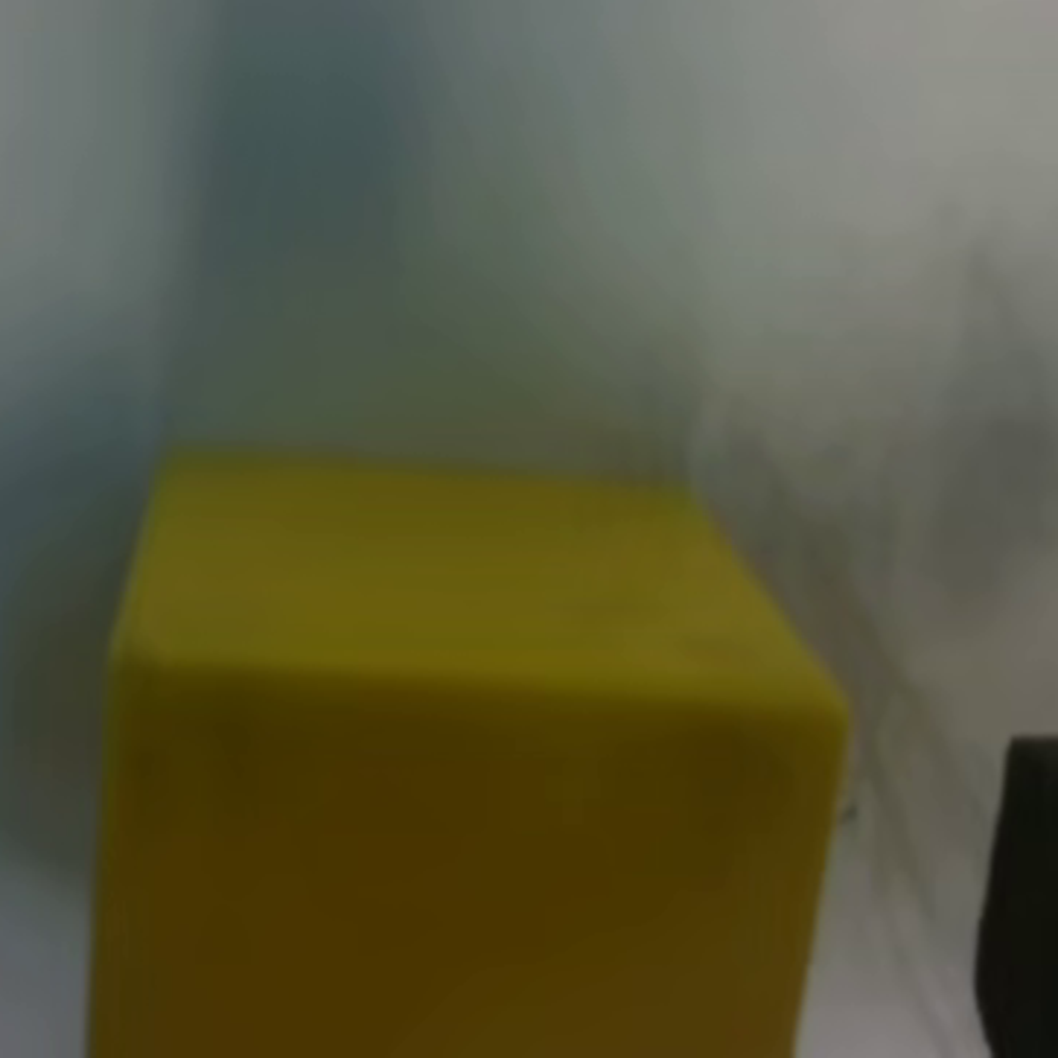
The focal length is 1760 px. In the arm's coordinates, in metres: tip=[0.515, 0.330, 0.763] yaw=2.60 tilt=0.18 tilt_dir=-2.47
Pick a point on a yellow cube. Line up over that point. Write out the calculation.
Yellow cube: at (479, 753)
Going straight down, the gripper lands at: (422, 800)
Gap right in the image ≈ 0.002 m
Gap up in the image ≈ 0.013 m
Image right, in the arm's axes = (cos(yaw), sin(yaw)) = (cos(2.60), sin(2.60)) = (-0.857, 0.516)
Image up, in the arm's axes = (-sin(yaw), cos(yaw)) = (-0.516, -0.857)
Move = gap right × image right + gap up × image up = 0.002 × (-0.857, 0.516) + 0.013 × (-0.516, -0.857) = (-0.008, -0.010) m
Target = tip + move = (0.515, 0.330) + (-0.008, -0.010) = (0.507, 0.320) m
Distance to move = √((-0.008)² + (-0.010)²) = 0.013 m
Lined up before moving (within 0.02 m)? 0.013 < 0.02, so yes
